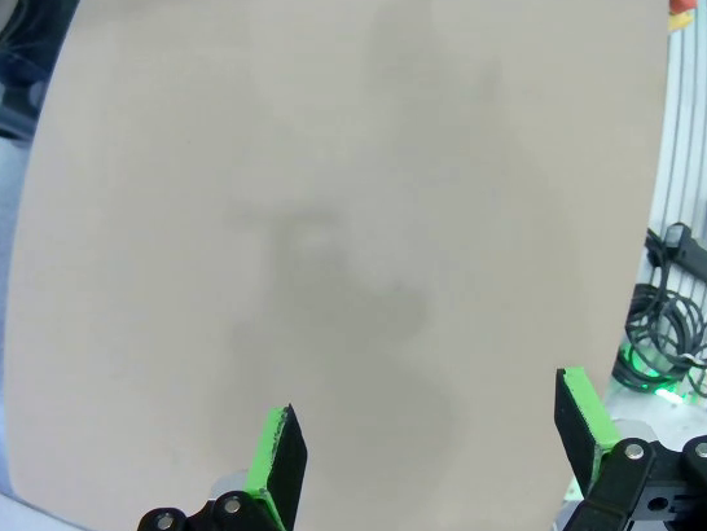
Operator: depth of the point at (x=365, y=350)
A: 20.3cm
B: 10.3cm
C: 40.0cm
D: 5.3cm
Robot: C
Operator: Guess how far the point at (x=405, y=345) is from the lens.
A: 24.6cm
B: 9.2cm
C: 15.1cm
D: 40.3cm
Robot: D
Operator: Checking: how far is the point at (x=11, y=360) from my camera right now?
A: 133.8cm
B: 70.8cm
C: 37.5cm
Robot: C
